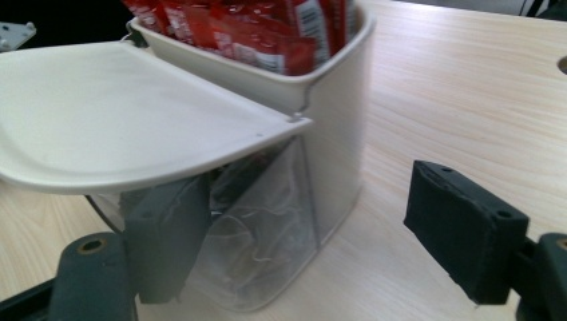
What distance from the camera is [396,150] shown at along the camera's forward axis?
253 millimetres

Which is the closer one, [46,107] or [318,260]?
[46,107]

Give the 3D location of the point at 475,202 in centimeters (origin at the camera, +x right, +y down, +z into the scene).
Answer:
(4.8, 1.1, 7.2)

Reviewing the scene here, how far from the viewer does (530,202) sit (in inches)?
7.89

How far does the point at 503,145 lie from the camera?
9.27 inches

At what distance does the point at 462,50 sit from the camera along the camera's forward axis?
0.332 metres

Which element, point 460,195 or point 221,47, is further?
point 221,47

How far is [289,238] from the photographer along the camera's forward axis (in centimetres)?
16.0

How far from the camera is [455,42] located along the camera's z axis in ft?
1.130

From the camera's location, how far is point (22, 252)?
10.10 inches

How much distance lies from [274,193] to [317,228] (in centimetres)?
6.1

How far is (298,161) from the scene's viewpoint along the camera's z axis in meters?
0.130

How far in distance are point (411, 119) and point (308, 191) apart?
0.568ft

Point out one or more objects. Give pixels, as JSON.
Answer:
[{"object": "flat cream lid", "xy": [126, 114]}]

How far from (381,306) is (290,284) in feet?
0.191

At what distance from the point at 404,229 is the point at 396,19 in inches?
12.97

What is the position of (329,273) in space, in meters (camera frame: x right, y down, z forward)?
(0.031, 0.076, 0.195)
